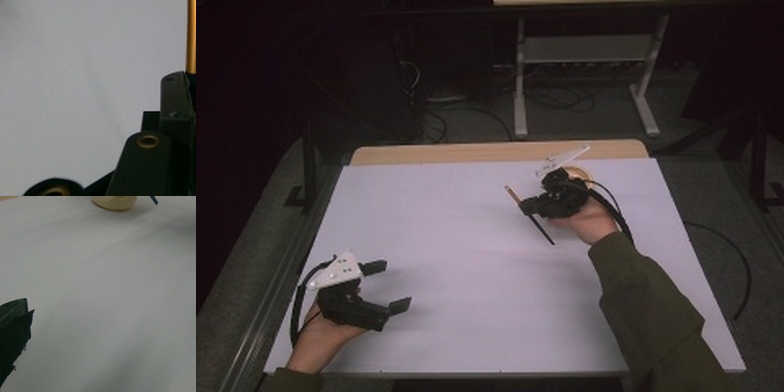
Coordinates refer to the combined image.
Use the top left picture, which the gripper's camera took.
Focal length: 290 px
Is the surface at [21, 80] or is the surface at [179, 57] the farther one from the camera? The surface at [21, 80].
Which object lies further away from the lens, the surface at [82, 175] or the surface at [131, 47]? The surface at [131, 47].
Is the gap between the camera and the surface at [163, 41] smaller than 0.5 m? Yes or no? Yes.
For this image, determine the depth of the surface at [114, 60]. 0.244 m.
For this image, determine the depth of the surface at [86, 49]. 0.258 m.
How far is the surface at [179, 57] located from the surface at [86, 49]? 0.082 m.
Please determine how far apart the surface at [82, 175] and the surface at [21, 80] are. 0.102 m.
